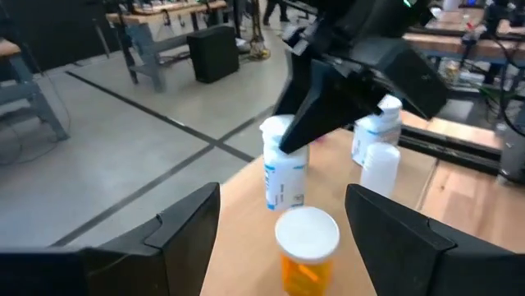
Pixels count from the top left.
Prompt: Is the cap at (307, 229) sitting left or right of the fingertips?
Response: right

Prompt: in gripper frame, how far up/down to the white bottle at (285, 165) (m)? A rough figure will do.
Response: down by 0.04

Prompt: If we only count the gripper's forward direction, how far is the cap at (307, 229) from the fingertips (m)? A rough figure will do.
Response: 0.06

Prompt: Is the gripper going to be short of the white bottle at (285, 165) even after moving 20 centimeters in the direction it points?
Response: No

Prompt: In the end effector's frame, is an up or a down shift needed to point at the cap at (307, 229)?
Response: down

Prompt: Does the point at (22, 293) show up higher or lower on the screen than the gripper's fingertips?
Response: Lower

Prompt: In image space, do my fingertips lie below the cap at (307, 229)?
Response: No

